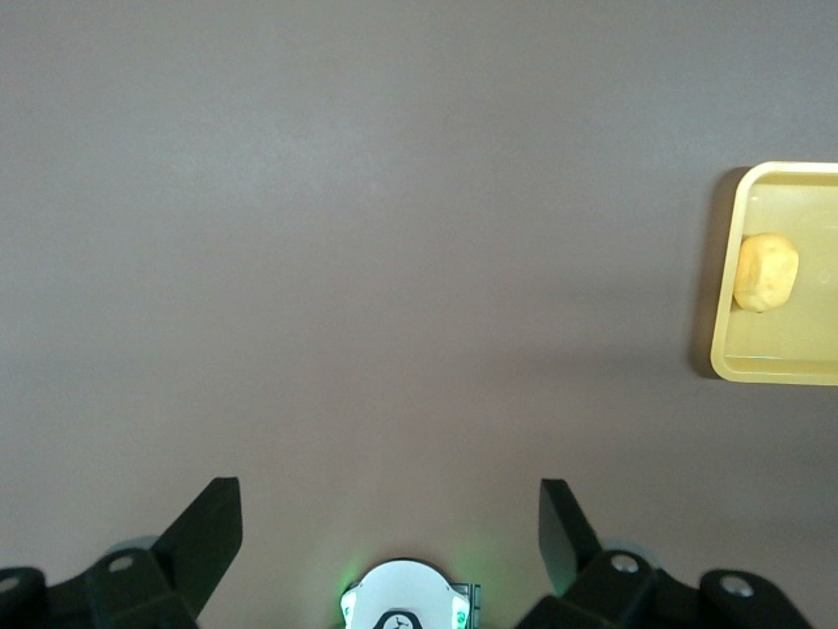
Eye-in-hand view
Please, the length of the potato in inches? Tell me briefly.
About 3.5in.
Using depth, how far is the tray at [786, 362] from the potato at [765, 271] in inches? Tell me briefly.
Straight line: 5.3in.
